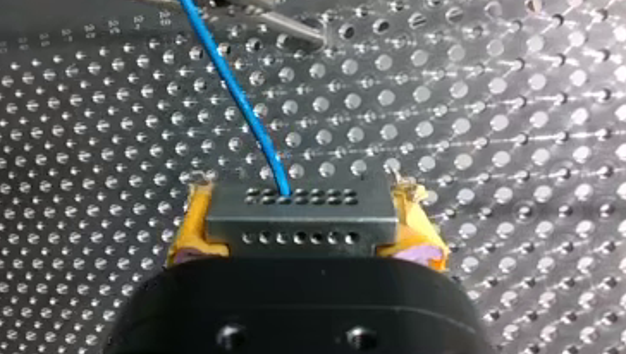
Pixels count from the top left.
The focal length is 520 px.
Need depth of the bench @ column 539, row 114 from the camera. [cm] About 28.0 centimeters.
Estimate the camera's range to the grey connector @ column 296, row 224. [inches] About 4.4 inches.
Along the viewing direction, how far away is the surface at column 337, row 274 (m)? About 0.085 meters.
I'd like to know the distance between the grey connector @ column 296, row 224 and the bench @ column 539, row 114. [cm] About 21.3 centimeters.
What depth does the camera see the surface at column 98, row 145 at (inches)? About 14.5 inches.
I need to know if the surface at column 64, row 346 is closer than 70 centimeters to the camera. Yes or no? Yes.
